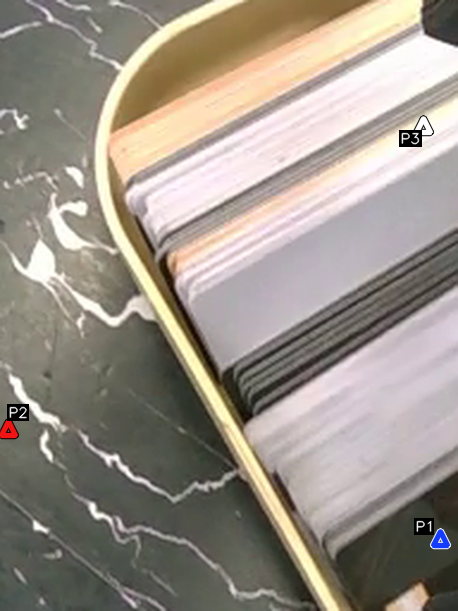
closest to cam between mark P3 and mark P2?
Mark P3.
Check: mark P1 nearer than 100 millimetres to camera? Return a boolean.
False
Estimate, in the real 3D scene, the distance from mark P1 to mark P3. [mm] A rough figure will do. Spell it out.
Ninety-eight millimetres.
